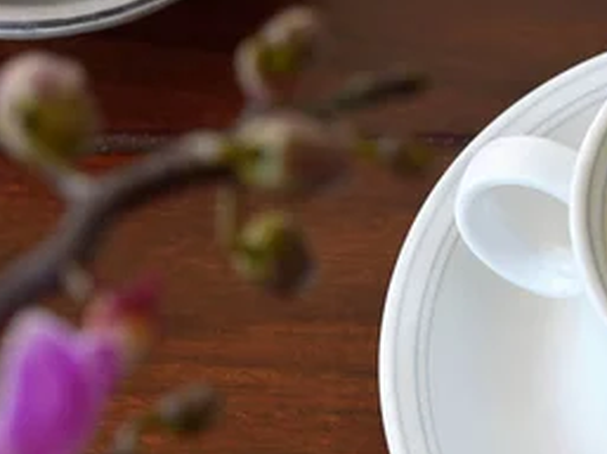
Depth-wise, of the surface at [556, 121] and the surface at [568, 171], the nearer is the surface at [568, 171].
From where the picture was taken, the cup handle at [523, 213] is about 42.3 centimetres away.
The real-world distance between the surface at [369, 443] and the cup handle at [523, 213] is approximately 5.5 centimetres.
The photo places the surface at [473, 318] at a depth of 44.7 centimetres.
From the lens, the surface at [369, 443] is about 44.9 centimetres away.
The straight-line distance between the surface at [568, 171] and the surface at [556, 121] is 6.9 centimetres.
